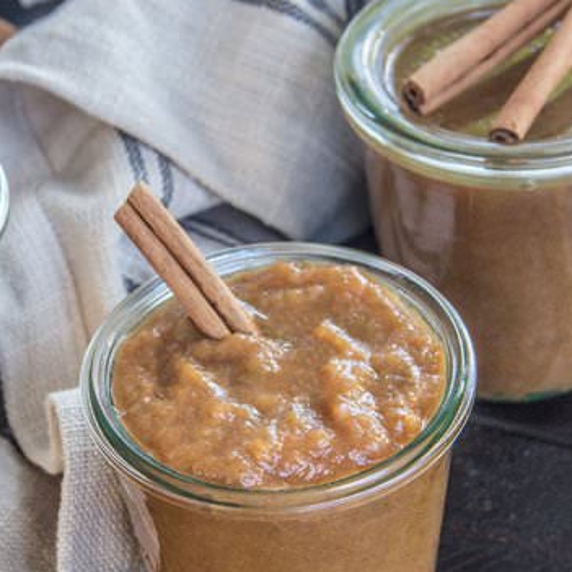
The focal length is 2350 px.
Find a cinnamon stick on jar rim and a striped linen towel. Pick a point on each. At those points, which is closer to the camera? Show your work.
Cinnamon stick on jar rim: at (183, 266), depth ≈ 55.3 cm
Striped linen towel: at (212, 157), depth ≈ 67.2 cm
Compare the depths: 55.3 < 67.2
Answer: cinnamon stick on jar rim
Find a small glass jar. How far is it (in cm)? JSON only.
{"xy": [290, 546], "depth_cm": 52.1}
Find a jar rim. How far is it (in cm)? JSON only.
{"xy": [302, 494], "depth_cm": 50.9}
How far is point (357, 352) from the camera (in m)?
0.541
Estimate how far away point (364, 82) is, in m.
0.629
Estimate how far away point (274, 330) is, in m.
0.554
